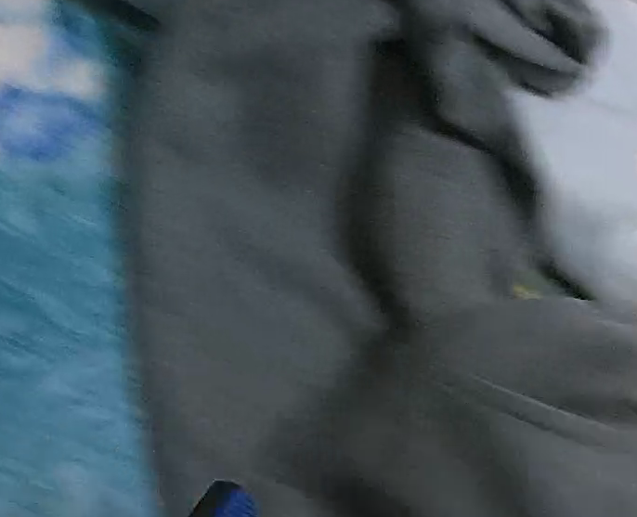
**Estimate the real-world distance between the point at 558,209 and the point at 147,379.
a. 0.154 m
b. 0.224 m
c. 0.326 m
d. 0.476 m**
b

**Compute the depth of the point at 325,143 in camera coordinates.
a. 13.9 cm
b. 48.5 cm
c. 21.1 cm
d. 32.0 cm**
c

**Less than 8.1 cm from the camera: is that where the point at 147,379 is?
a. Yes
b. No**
b

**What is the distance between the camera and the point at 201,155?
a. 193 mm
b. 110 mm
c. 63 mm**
a

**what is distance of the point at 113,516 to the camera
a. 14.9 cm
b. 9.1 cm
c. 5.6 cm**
a

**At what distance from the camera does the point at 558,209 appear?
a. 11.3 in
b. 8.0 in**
a

